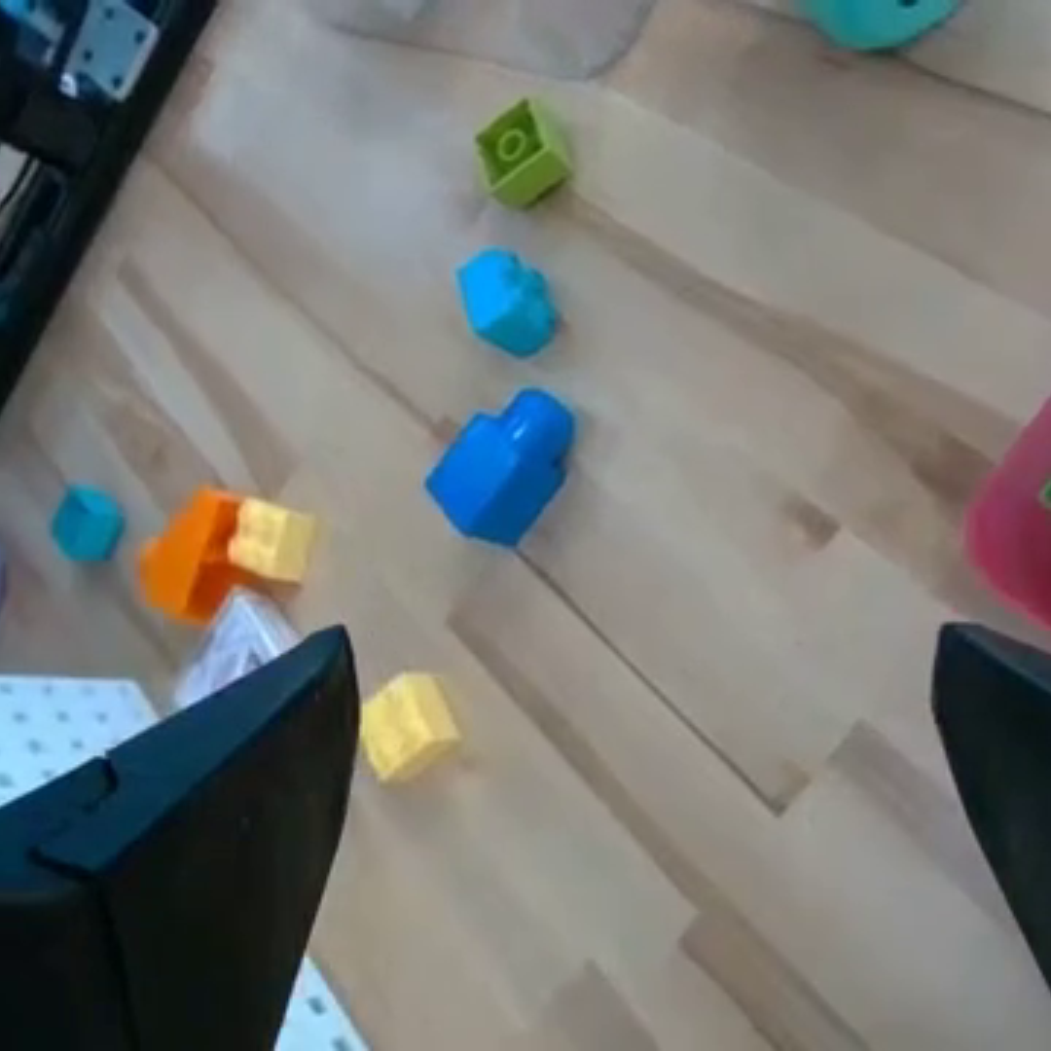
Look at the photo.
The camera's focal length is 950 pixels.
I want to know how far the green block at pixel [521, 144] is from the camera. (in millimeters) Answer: 398
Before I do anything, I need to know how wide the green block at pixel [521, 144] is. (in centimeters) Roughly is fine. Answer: 4
